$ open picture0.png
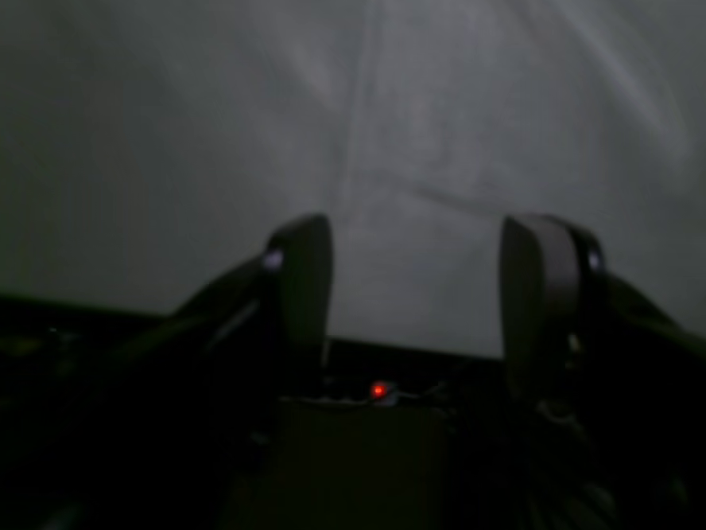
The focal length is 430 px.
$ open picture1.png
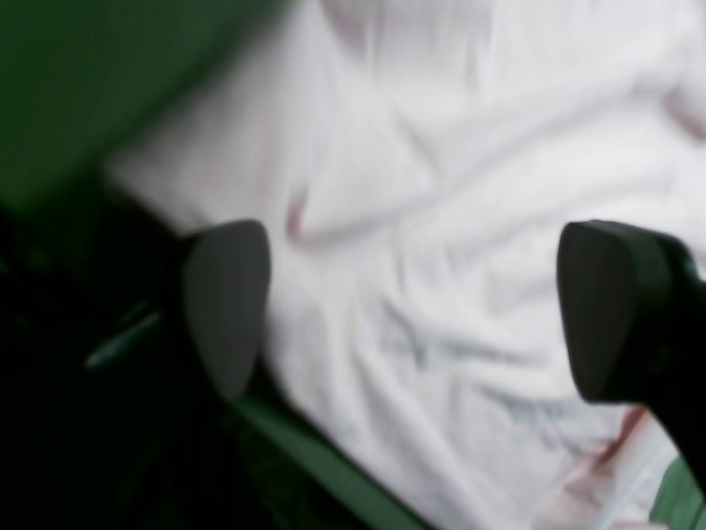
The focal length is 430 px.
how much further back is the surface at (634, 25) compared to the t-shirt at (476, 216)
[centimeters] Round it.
5

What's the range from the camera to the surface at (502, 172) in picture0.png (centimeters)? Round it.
22

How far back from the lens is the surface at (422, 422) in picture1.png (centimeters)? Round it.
26

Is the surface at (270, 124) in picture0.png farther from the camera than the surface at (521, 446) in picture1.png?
no

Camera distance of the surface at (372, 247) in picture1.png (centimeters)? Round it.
23

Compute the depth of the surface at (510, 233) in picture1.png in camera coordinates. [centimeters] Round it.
28

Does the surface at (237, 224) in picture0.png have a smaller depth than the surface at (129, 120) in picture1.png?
no

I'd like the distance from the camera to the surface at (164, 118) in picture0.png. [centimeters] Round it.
23

